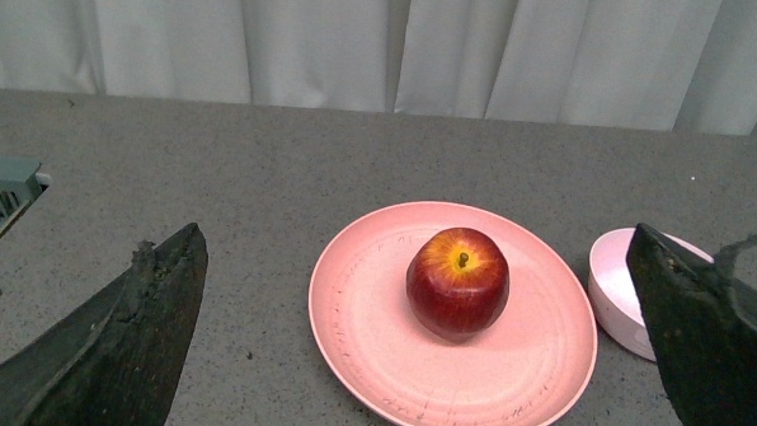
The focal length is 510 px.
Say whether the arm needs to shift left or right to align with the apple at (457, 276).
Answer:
right
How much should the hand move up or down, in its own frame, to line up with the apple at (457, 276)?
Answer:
The apple at (457, 276) is 20.0 cm down.
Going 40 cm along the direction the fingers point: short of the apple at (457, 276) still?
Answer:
no
